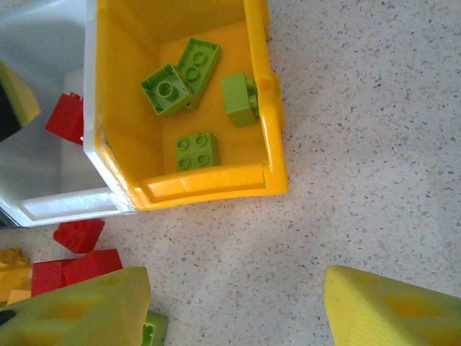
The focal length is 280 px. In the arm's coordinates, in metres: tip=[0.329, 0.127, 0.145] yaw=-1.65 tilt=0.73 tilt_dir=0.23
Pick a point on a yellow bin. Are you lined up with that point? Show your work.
Yellow bin: at (140, 36)
Going straight down, the gripper lands at: (281, 258)
Error right in the image ≈ -0.107 m
Error up in the image ≈ 0.189 m
Image right, in the arm's axes = (cos(yaw), sin(yaw)) = (cos(-1.65), sin(-1.65)) = (-0.079, -0.997)
Image up, in the arm's axes = (-sin(yaw), cos(yaw)) = (0.997, -0.079)
Move = error right * image right + error up * image up = -0.107 * (-0.079, -0.997) + 0.189 * (0.997, -0.079) = (0.197, 0.092) m
Target = tip + move = (0.329, 0.127) + (0.197, 0.092) = (0.526, 0.219) m
Distance to move = sqrt(0.197^2 + 0.092^2) = 0.217 m
Lined up (within 0.02 m)? 0.217 >= 0.02, so no
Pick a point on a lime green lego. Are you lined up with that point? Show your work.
Lime green lego: at (197, 151)
Going straight down, the gripper lands at: (281, 258)
Error right in the image ≈ -0.059 m
Error up in the image ≈ 0.084 m
Image right, in the arm's axes = (cos(yaw), sin(yaw)) = (cos(-1.65), sin(-1.65)) = (-0.079, -0.997)
Image up, in the arm's axes = (-sin(yaw), cos(yaw)) = (0.997, -0.079)
Move = error right * image right + error up * image up = -0.059 * (-0.079, -0.997) + 0.084 * (0.997, -0.079) = (0.088, 0.052) m
Target = tip + move = (0.329, 0.127) + (0.088, 0.052) = (0.417, 0.179) m
Distance to move = sqrt(0.088^2 + 0.052^2) = 0.102 m
Lined up (within 0.02 m)? 0.102 >= 0.02, so no
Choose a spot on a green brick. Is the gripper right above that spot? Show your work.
Green brick: at (200, 57)
Going straight down, the gripper lands at: (281, 258)
Error right in the image ≈ -0.062 m
Error up in the image ≈ 0.179 m
Image right, in the arm's axes = (cos(yaw), sin(yaw)) = (cos(-1.65), sin(-1.65)) = (-0.079, -0.997)
Image up, in the arm's axes = (-sin(yaw), cos(yaw)) = (0.997, -0.079)
Move = error right * image right + error up * image up = -0.062 * (-0.079, -0.997) + 0.179 * (0.997, -0.079) = (0.183, 0.048) m
Target = tip + move = (0.329, 0.127) + (0.183, 0.048) = (0.512, 0.175) m
Distance to move = sqrt(0.183^2 + 0.048^2) = 0.189 m
Lined up (within 0.02 m)? 0.189 >= 0.02, so no
